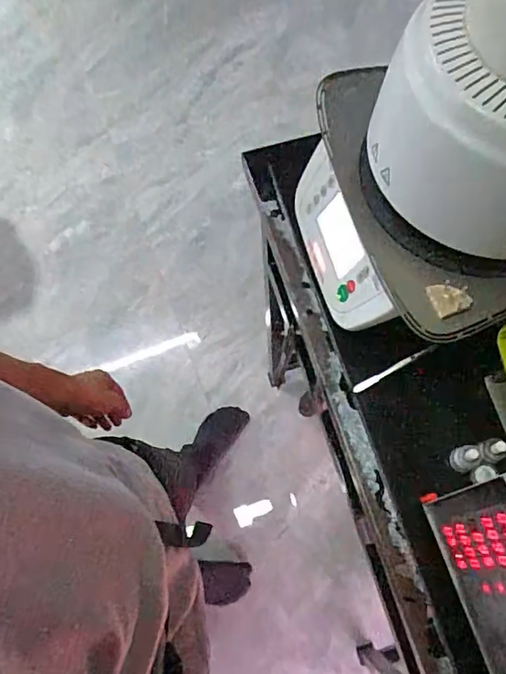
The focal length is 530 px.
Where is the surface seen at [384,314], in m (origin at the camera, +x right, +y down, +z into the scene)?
(0.157, -0.024, 0.628)

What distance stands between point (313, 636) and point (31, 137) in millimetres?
1749

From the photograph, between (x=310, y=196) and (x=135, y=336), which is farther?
(x=135, y=336)

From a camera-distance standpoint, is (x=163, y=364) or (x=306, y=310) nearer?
(x=306, y=310)

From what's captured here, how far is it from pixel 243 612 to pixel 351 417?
79.4 cm

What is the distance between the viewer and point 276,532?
1.316 metres

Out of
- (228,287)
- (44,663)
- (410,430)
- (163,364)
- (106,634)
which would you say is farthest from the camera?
(228,287)

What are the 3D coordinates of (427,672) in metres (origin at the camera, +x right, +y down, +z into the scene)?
(0.205, 0.394, 0.569)

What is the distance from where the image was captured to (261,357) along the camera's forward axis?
1529 millimetres

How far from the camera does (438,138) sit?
1.649 ft

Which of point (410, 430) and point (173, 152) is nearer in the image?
point (410, 430)

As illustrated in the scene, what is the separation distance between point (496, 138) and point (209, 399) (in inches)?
43.08

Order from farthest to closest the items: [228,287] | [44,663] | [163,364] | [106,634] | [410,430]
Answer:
[228,287] → [163,364] → [410,430] → [106,634] → [44,663]

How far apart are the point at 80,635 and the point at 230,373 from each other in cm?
118.6

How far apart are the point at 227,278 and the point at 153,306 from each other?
0.810 ft

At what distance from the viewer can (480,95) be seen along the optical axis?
0.460m

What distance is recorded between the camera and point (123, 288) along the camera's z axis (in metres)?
1.624

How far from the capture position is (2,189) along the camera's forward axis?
1.797 m

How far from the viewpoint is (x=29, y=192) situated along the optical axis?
180.5 centimetres

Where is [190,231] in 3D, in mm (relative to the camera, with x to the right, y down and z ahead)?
(-191, -319, 1725)

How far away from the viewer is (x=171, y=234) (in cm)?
172.0

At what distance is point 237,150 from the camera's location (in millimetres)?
1824

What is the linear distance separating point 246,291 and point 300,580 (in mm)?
869
